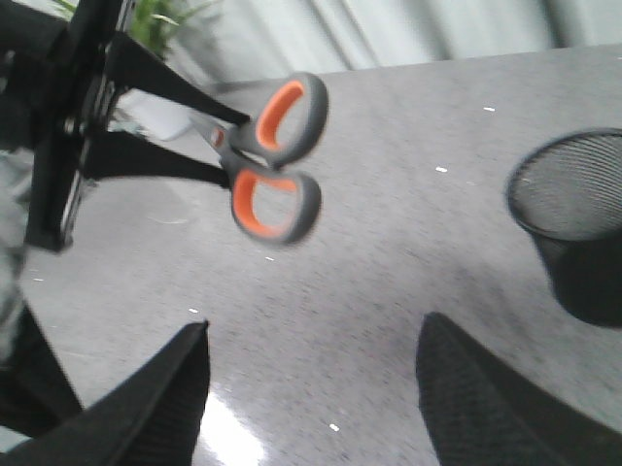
Looking through the camera, the surface at (x=384, y=256) is about 0.464 meters away.
The surface at (x=358, y=158) and the surface at (x=597, y=399) differ in depth, and the closer of them is the surface at (x=597, y=399).
The surface at (x=447, y=47) has a depth from the camera of 0.665 meters.
The distance from the camera to the surface at (x=485, y=322) is 0.360 meters.
The distance from the surface at (x=214, y=233) to the surface at (x=447, y=47) is 0.419 meters.
Of the surface at (x=214, y=233) and the surface at (x=460, y=274), the shallower in depth is the surface at (x=460, y=274).
The real-world distance between the surface at (x=485, y=322) and the surface at (x=358, y=158) is approximately 0.306 meters.
